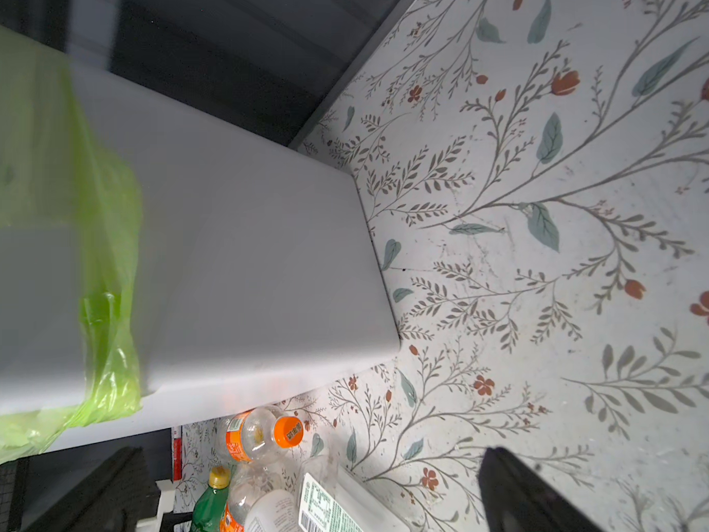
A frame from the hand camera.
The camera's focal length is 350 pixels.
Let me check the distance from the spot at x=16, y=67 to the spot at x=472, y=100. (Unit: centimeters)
roughly 30.9 centimeters
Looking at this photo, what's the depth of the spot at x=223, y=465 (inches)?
Somewhere near 21.6 inches.
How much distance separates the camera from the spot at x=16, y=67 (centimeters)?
About 17.3 centimeters.
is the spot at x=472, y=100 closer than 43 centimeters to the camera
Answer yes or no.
Yes.
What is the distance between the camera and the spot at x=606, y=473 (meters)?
Looks like 0.214 meters.
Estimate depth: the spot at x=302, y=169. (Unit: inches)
About 12.8 inches from the camera.
